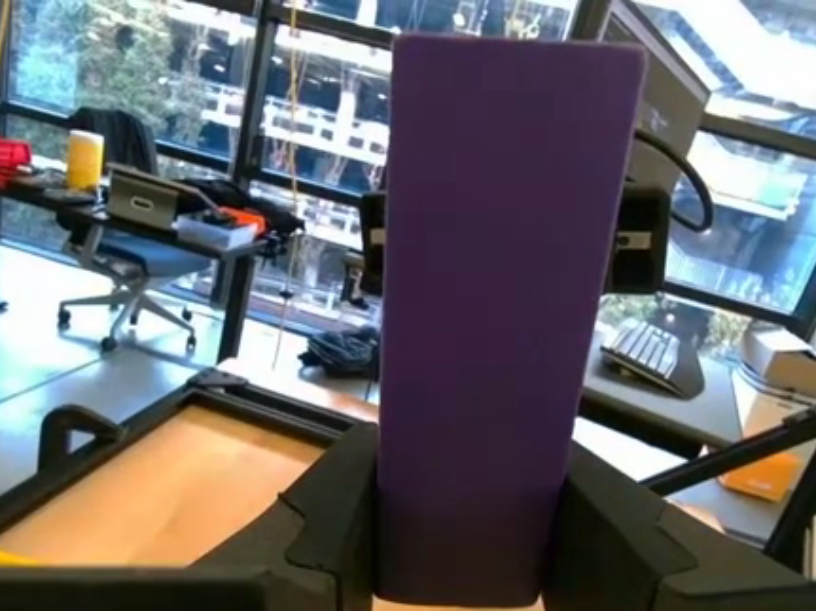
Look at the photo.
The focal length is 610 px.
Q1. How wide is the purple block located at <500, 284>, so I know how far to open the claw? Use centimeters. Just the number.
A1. 2.7

